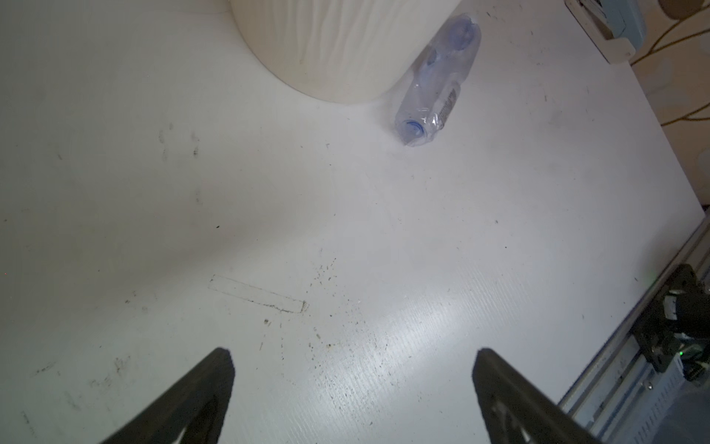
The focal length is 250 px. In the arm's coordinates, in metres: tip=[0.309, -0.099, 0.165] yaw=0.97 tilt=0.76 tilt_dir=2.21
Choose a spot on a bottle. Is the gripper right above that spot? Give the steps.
Bottle: pixel (462, 42)
Where the gripper would land: (306, 316)
Gap right in the image ≈ 0.175 m
Gap up in the image ≈ 0.304 m
Image right, in the arm's axes = (cos(yaw), sin(yaw)) = (cos(0.97), sin(0.97)) = (0.565, 0.825)
Image up, in the arm's axes = (-sin(yaw), cos(yaw)) = (-0.825, 0.565)
Move = gap right × image right + gap up × image up = 0.175 × (0.565, 0.825) + 0.304 × (-0.825, 0.565) = (-0.152, 0.316) m
Target = tip + move = (0.309, -0.099) + (-0.152, 0.316) = (0.157, 0.217) m
Length of the move = √((-0.152)² + 0.316²) = 0.351 m
Lined up (within 0.02 m)? 0.351 ≥ 0.02, so no
